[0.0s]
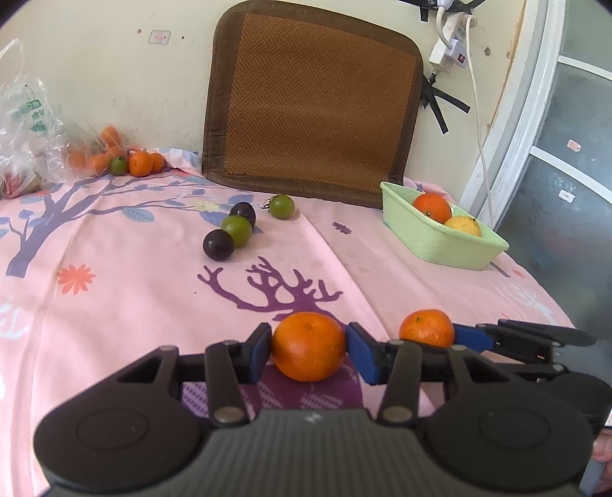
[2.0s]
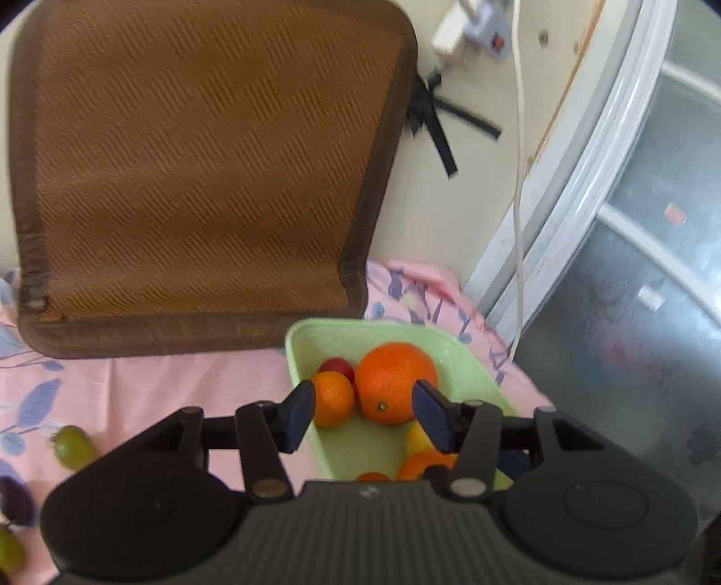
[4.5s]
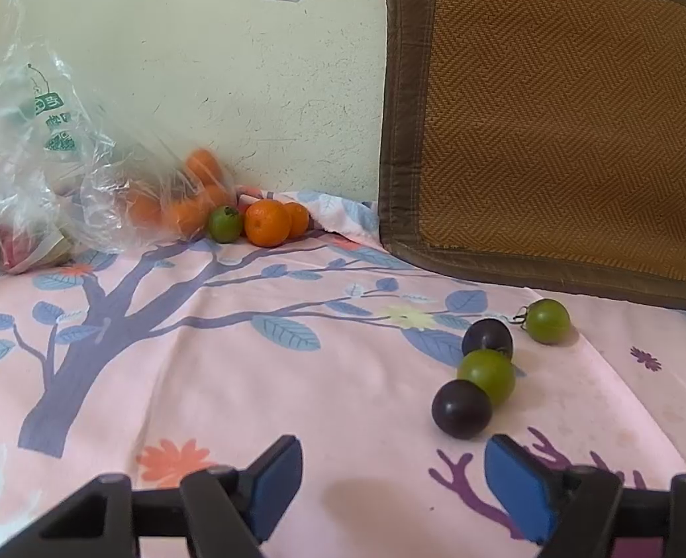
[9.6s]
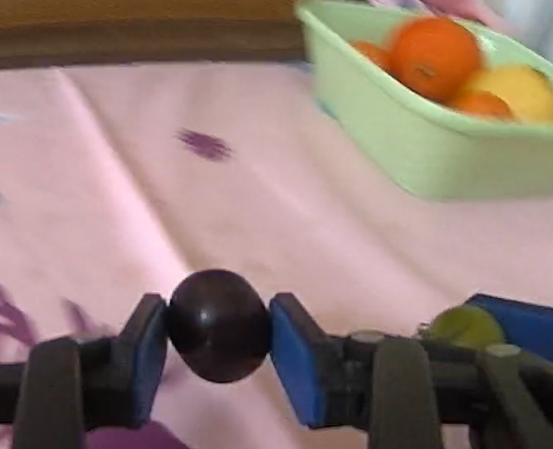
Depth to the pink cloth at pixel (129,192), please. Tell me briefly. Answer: Somewhere near 24.5 cm.
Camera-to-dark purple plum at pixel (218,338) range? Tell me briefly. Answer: It's roughly 13.8 cm from the lens.
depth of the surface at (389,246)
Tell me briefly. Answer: Close to 26.4 cm.
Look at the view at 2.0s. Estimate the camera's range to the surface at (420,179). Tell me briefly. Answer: The depth is 38.7 cm.
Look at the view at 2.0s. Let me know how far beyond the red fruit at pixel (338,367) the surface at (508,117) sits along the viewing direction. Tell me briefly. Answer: Close to 12.3 cm.
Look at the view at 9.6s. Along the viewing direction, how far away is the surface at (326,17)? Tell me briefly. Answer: Roughly 38.2 cm from the viewpoint.
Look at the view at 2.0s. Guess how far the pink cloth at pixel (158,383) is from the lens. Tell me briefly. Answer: About 21.2 cm.
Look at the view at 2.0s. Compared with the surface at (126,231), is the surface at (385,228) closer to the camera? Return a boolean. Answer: False
